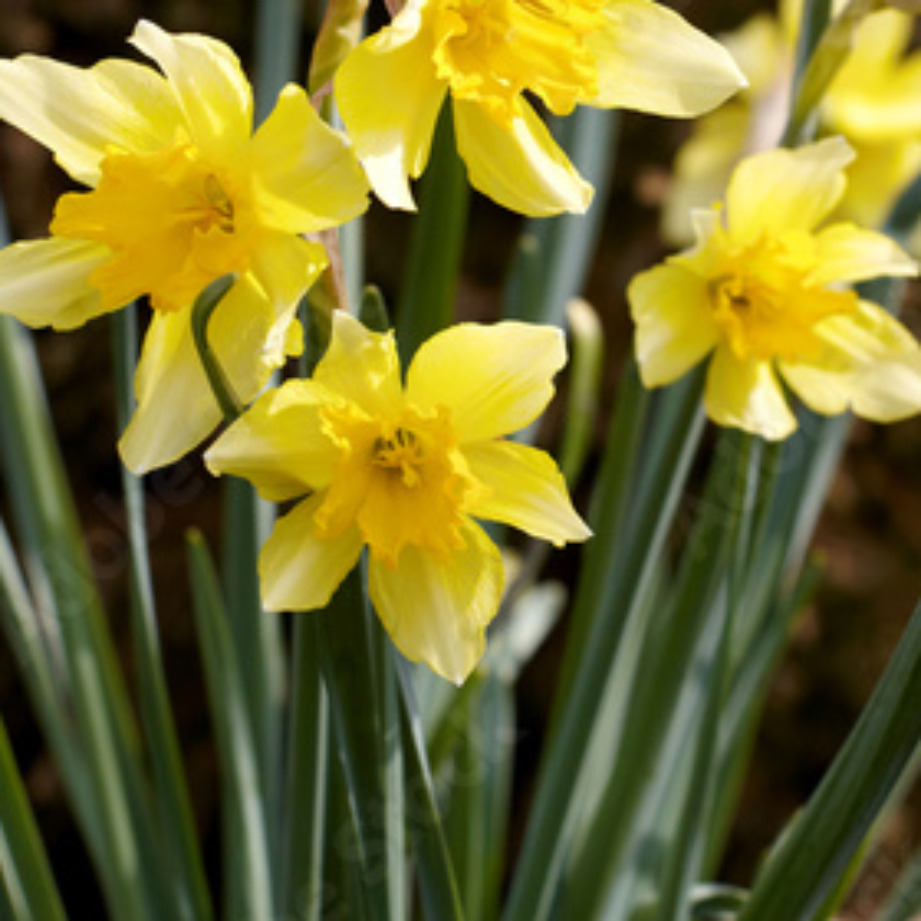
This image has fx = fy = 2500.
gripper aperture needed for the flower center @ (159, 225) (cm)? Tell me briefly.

Maybe 3.8 centimetres.

